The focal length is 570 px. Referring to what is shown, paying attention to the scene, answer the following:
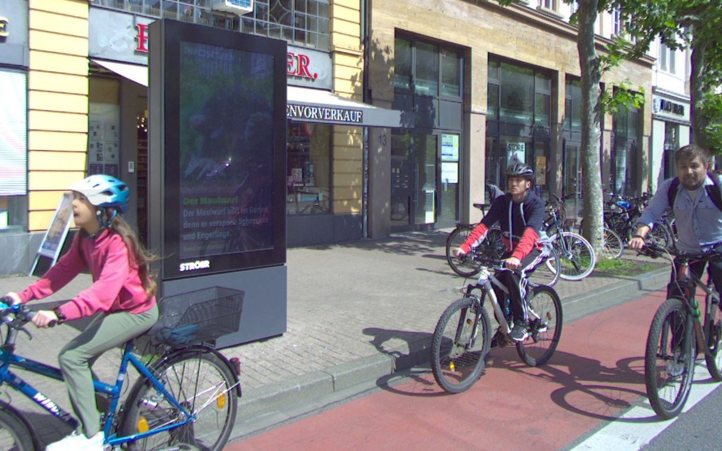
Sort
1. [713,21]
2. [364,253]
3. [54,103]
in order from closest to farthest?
[54,103] < [364,253] < [713,21]

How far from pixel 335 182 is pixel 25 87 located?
608cm

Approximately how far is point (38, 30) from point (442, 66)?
31.1 ft

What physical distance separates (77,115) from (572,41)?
15995 millimetres

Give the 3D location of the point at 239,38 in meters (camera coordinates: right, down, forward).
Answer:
(-0.99, -1.47, 4.52)

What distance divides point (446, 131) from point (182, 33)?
39.4 feet

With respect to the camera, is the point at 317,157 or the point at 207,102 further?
the point at 317,157

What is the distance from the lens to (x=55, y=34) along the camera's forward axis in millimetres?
7578

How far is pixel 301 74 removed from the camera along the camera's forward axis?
11.0m

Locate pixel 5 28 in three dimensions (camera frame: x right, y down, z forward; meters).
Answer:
(-4.79, -2.55, 7.14)

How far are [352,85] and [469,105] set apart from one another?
4.27 m

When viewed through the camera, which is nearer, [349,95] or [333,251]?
[333,251]

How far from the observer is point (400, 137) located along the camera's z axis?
52.0ft

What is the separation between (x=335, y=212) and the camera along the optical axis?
11.8 metres

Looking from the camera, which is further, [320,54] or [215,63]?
[320,54]

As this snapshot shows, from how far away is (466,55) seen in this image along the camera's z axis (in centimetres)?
1491

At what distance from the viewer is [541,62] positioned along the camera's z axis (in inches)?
683

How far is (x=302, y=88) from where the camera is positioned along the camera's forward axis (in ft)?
35.2

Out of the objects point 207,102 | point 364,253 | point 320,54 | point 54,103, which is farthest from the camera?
point 320,54

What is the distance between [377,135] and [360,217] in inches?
69.0

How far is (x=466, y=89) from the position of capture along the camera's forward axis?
49.2 feet

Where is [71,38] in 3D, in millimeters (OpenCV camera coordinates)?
(-4161, -2571, 7721)

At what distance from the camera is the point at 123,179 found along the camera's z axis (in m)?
2.52
